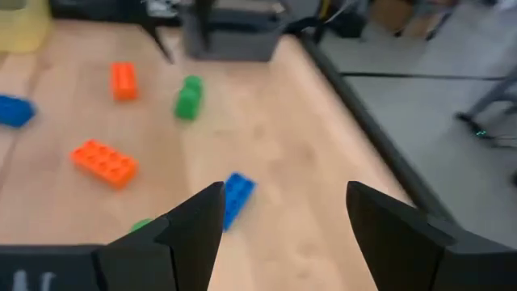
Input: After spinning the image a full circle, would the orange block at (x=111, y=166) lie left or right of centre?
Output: Left.
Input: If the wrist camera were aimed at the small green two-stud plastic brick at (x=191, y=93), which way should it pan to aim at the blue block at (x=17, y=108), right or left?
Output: Left.
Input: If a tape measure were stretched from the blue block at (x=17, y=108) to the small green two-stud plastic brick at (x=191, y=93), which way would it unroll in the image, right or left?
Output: Right.
